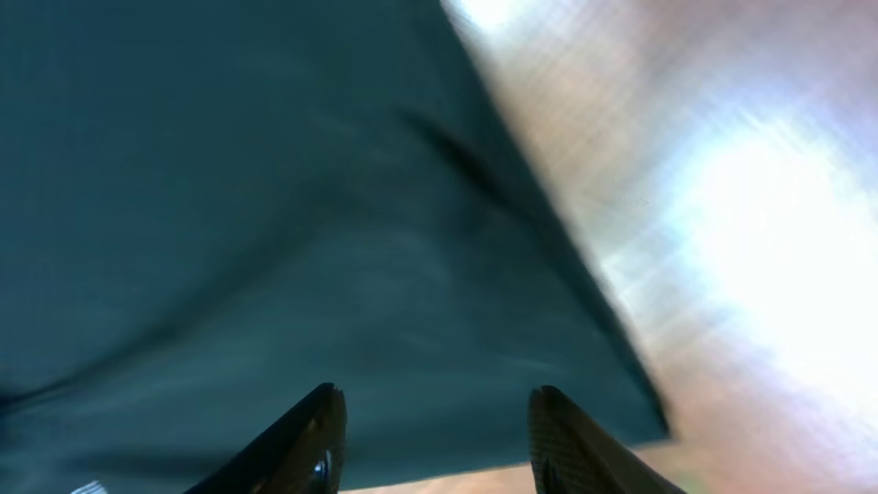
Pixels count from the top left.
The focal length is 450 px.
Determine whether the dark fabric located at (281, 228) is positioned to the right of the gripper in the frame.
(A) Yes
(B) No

(B)

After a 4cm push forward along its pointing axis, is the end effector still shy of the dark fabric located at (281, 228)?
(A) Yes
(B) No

(A)

